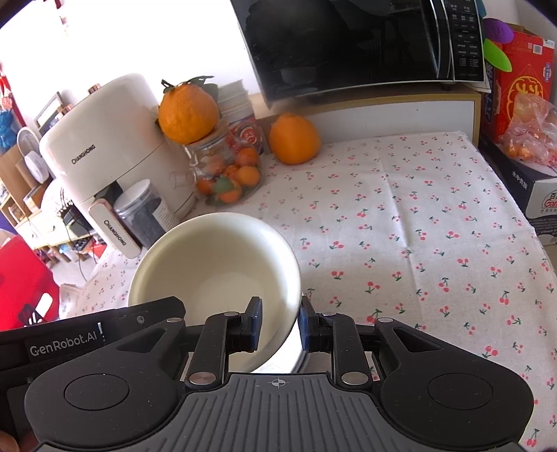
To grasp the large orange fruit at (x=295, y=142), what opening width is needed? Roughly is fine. That'd be about 97 millimeters.
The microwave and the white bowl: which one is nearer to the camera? The white bowl is closer to the camera.
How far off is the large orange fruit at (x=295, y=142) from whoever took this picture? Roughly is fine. It's about 445 millimeters away.
